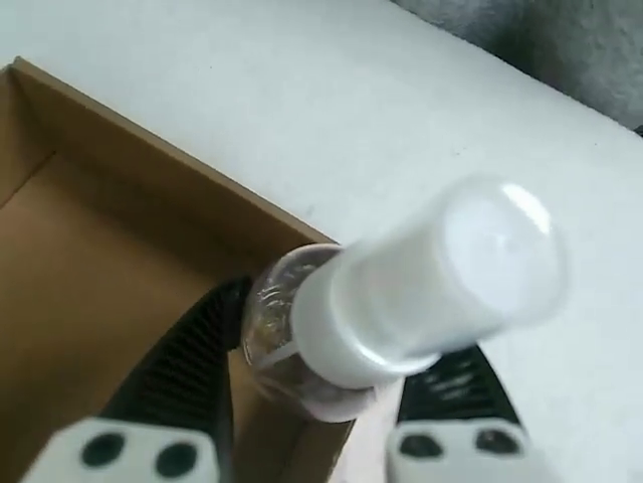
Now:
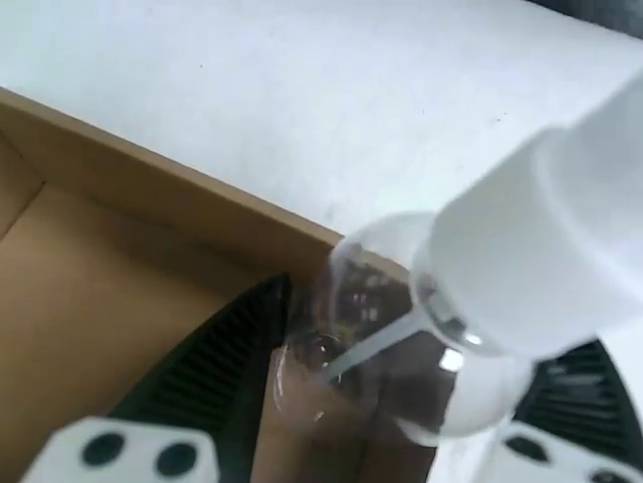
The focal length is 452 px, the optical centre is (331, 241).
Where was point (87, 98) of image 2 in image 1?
[101, 79]
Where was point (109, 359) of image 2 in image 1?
[97, 312]
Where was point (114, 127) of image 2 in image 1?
[122, 109]
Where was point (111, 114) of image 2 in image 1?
[120, 97]
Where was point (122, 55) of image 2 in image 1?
[136, 46]
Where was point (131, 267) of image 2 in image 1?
[125, 234]
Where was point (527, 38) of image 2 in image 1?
[493, 84]
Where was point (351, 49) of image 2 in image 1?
[341, 71]
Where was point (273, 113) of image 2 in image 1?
[266, 117]
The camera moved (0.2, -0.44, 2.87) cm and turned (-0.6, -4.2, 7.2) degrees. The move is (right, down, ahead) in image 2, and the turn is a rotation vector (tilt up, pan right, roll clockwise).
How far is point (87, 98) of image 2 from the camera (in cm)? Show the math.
In image 1: (101, 79)
Lens distortion: small
Corrected for the turn = (101, 79) rotated by (0.6, 4.2, -7.2) degrees = (123, 107)
Disparity in x = 123 - 87 = 36 px
Pixels from centre = 123 - 331 = -208 px
Depth = (focal length * move right - pixels from centre * move ahead) / disparity = (452 * 0.2 - (-208) * 2.87) / 36 = (90.4 - (-596.96)) / 36 = 687.36 / 36 = 19.1 cm
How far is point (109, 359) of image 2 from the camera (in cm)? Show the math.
In image 1: (97, 312)
Lens distortion: small
Corrected for the turn = (97, 312) rotated by (0.6, 4.2, -7.2) degrees = (148, 331)
Disparity in x = 148 - 109 = 39 px
Pixels from centre = 148 - 331 = -183 px
Depth = (focal length * move right - pixels from centre * move ahead) / disparity = (452 * 0.2 - (-183) * 2.87) / 39 = (90.4 - (-525.21)) / 39 = 615.61 / 39 = 15.8 cm
